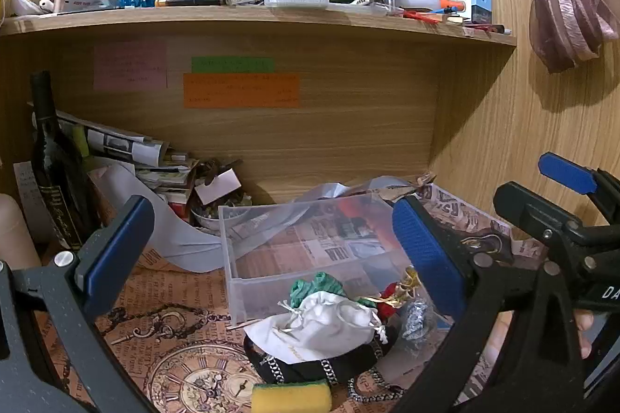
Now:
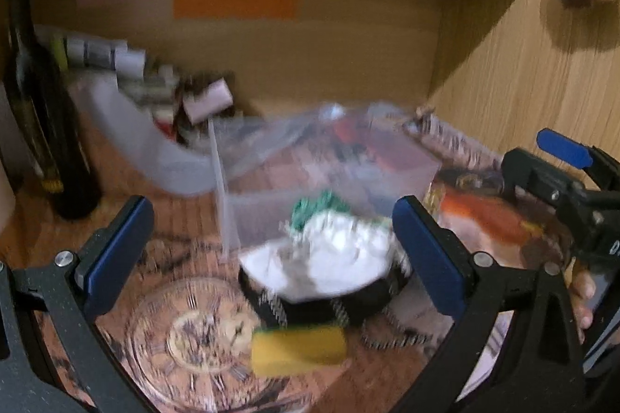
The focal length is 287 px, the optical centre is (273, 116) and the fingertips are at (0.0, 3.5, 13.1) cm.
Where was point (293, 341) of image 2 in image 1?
[288, 394]
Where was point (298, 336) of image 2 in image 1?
[292, 391]
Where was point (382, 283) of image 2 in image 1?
[368, 347]
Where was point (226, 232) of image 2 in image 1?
[234, 305]
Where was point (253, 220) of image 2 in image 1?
[258, 295]
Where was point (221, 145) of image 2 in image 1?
[230, 225]
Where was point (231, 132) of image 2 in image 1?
[239, 213]
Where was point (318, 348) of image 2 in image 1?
[309, 400]
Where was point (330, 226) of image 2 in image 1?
[323, 303]
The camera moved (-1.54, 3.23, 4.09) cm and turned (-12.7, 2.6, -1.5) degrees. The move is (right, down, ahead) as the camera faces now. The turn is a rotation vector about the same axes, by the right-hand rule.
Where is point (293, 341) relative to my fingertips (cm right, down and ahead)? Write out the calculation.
Match in image 1: (288, 394)
Lens distortion: too large to triangulate
Depth ≈ 14.5 cm
Right of the camera ≈ 1.3 cm
Down from the camera ≈ 14.7 cm
From the fingertips = (right, down, depth) − fingertips = (1.3, 14.7, 14.5) − (0.0, 3.5, 13.1) = (1.3, 11.2, 1.4) cm
Between the fingers? no
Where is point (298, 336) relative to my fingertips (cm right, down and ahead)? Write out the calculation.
Match in image 1: (292, 391)
Lens distortion: too large to triangulate
Depth ≈ 14.8 cm
Right of the camera ≈ 1.6 cm
Down from the camera ≈ 14.6 cm
From the fingertips = (right, down, depth) − fingertips = (1.6, 14.6, 14.8) − (0.0, 3.5, 13.1) = (1.6, 11.1, 1.7) cm
Between the fingers? no
